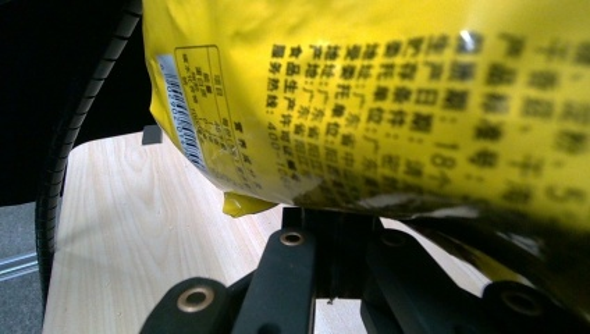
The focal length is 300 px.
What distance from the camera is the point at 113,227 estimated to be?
24.7 cm

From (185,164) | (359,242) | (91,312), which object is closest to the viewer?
(359,242)

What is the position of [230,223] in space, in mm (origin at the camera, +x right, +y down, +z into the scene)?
(-53, 47, 254)

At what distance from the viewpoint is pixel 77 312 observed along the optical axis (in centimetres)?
18.8

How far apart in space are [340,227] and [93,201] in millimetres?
274

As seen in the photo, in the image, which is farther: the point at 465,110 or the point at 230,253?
the point at 230,253

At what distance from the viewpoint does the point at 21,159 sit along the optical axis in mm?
901

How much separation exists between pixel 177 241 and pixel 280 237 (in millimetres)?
192

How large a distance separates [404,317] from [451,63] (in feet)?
0.138

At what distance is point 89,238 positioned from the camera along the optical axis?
0.779 ft

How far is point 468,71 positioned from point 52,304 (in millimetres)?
255

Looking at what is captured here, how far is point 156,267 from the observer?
0.711 feet

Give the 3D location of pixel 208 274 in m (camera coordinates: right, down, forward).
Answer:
(-0.061, 0.076, 0.214)

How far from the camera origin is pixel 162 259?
22.3cm

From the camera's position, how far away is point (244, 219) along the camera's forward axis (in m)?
0.259

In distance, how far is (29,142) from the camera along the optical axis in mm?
869

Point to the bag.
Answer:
(390,105)

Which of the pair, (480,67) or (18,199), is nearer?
(480,67)
